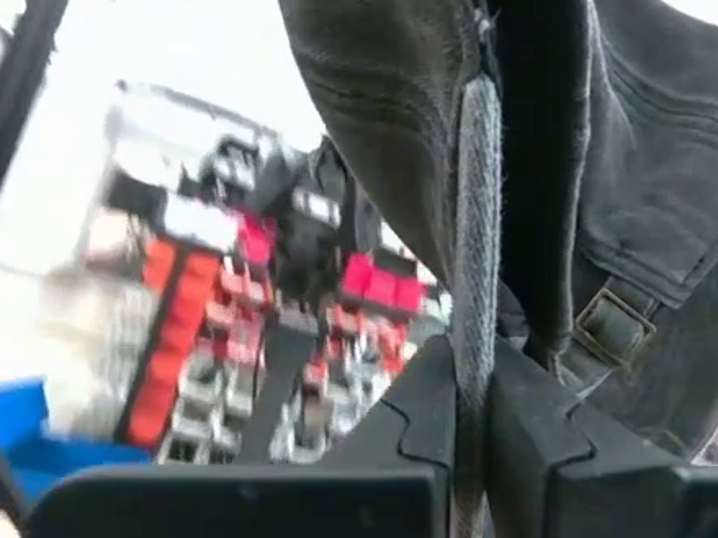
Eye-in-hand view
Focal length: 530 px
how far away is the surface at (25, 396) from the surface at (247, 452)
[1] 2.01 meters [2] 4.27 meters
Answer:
1
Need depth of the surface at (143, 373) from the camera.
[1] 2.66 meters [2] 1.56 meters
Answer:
1
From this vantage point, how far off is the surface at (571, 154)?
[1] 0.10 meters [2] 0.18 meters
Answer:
1
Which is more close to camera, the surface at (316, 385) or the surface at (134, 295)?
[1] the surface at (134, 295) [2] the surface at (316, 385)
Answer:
2
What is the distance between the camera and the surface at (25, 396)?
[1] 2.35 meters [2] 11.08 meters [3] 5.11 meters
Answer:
1
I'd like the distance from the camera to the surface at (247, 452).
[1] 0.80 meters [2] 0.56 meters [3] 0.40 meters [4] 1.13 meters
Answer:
1
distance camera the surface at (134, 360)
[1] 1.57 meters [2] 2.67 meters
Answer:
2
